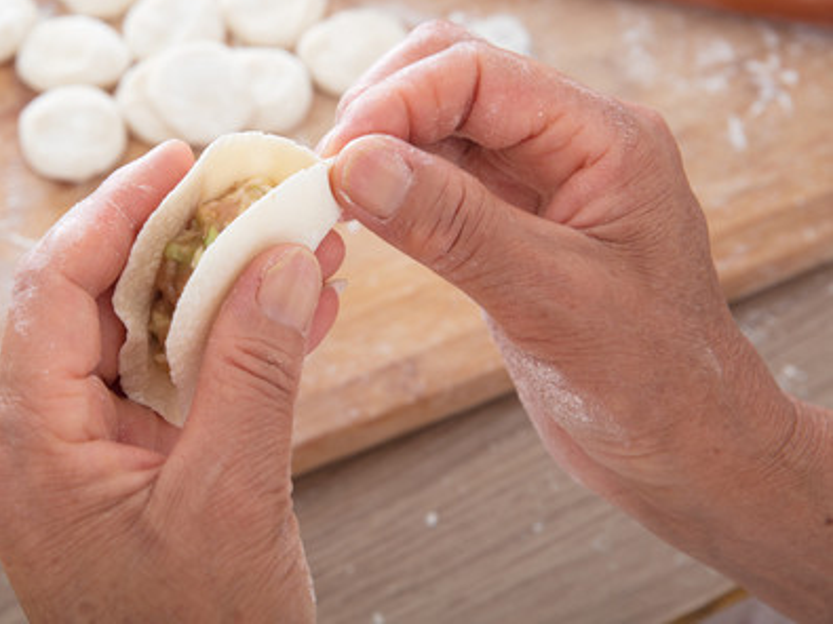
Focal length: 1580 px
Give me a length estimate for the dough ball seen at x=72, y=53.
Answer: Somewhere around 3.9 cm.
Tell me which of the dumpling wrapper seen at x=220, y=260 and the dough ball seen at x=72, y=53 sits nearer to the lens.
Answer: The dumpling wrapper is nearer.
